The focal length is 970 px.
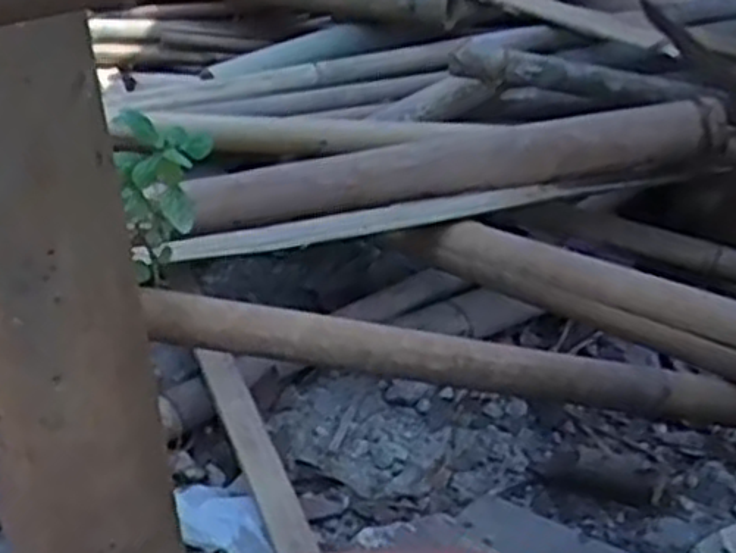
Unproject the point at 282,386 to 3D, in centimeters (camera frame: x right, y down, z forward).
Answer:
(-9.8, 12.6, 111.3)

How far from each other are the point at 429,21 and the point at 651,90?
327 mm

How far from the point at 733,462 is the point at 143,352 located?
76.6 centimetres

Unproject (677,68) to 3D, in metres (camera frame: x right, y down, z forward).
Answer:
(0.438, -0.294, 1.384)

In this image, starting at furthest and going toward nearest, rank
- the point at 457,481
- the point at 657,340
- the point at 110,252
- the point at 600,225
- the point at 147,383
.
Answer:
the point at 600,225 → the point at 457,481 → the point at 657,340 → the point at 147,383 → the point at 110,252

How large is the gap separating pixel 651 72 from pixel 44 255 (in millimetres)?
1081

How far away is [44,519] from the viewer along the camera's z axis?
536 mm

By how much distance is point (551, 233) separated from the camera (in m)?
1.31

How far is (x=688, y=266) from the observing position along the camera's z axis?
50.79 inches

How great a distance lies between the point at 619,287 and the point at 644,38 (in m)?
0.64

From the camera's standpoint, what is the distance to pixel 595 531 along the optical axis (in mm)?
960

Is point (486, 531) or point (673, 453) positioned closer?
point (486, 531)

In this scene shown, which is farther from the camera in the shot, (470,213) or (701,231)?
(701,231)

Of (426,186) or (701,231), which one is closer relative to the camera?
(426,186)

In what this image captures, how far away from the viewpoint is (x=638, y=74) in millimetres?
1319

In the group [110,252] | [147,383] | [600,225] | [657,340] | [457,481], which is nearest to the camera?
[110,252]

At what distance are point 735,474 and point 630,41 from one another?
64.4 cm

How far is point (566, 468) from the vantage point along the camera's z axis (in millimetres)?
1005

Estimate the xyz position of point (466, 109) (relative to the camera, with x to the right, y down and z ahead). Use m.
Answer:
(0.133, -0.225, 1.314)

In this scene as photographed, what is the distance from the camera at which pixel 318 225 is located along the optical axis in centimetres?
101.1

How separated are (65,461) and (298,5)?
48.70 inches

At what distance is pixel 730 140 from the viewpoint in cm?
123.0

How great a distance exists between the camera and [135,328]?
1.675 feet
